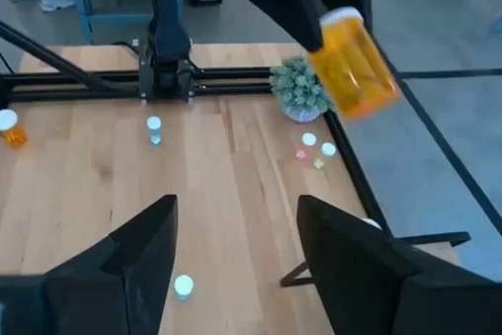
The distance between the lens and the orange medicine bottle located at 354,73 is 21 cm.
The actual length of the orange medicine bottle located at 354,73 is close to 7 cm.
